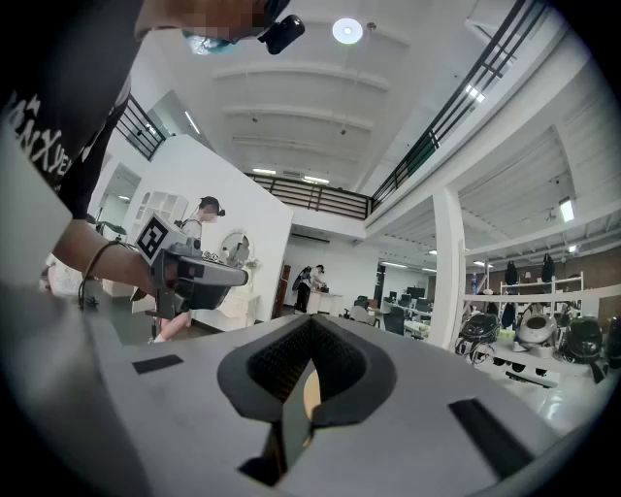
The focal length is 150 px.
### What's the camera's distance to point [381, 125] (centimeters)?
337.0 cm

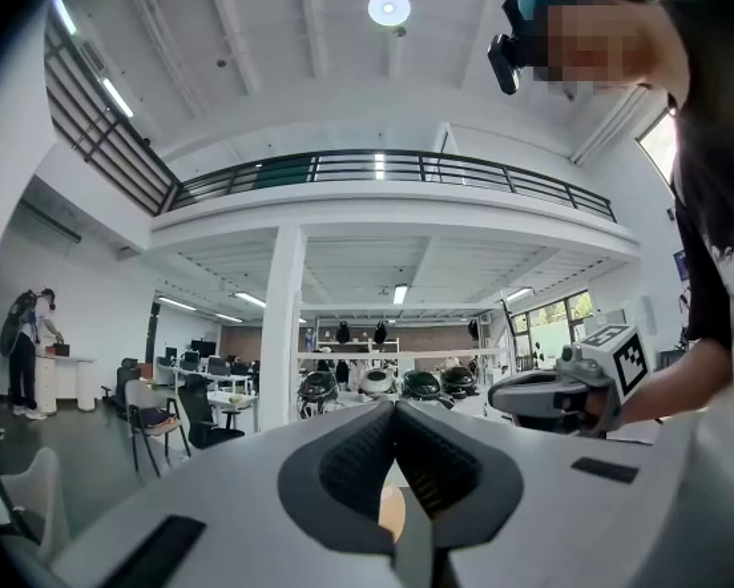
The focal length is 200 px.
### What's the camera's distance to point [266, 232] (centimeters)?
197.7 cm

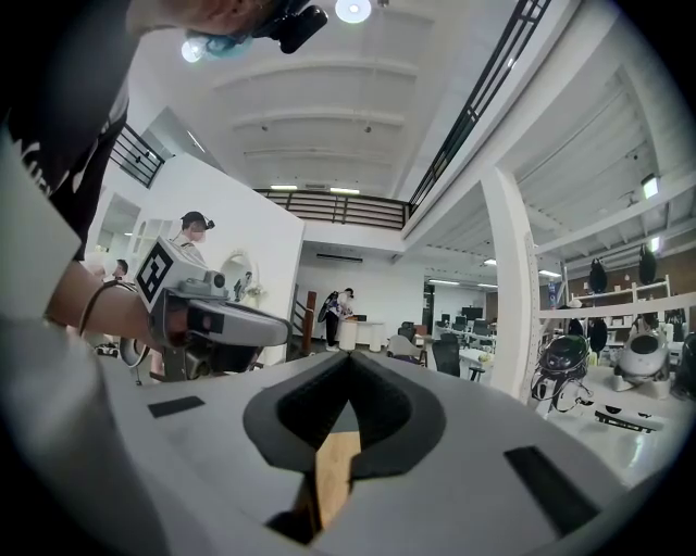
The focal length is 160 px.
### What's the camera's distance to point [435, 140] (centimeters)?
368.2 cm

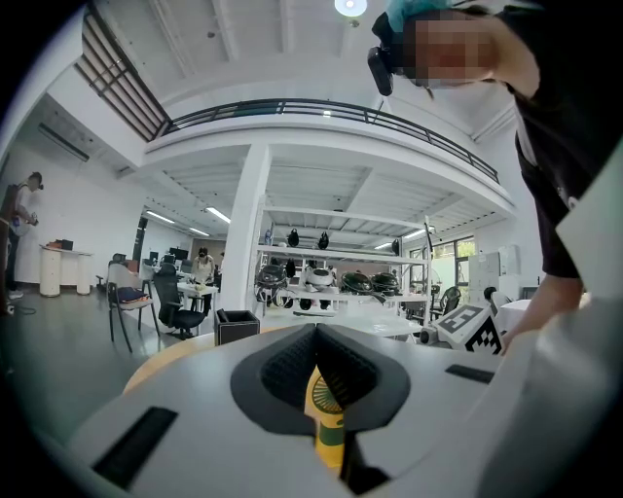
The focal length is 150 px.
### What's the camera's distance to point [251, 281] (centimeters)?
134.7 cm

